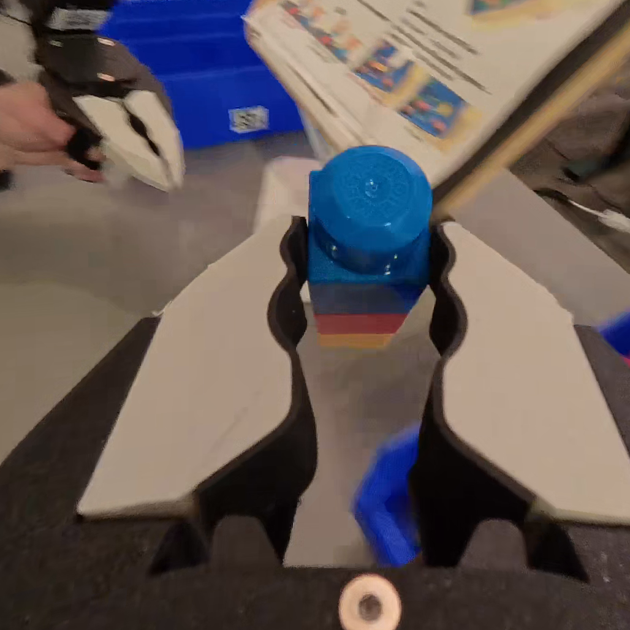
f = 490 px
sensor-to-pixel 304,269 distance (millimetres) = 124
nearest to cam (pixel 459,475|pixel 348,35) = pixel 459,475
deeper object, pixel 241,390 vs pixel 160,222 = pixel 160,222
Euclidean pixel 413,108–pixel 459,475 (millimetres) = 321
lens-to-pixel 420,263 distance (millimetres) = 120
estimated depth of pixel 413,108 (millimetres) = 336
